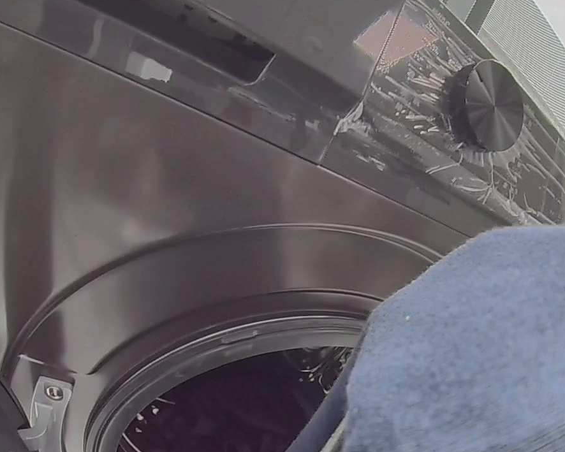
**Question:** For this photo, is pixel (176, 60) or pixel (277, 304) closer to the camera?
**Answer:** pixel (176, 60)

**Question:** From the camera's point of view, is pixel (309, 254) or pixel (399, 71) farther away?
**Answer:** pixel (309, 254)

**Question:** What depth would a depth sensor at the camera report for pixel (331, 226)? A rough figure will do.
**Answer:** 187 mm

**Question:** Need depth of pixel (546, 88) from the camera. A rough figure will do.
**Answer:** 1071 mm

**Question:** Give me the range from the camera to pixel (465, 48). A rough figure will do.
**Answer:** 163 mm

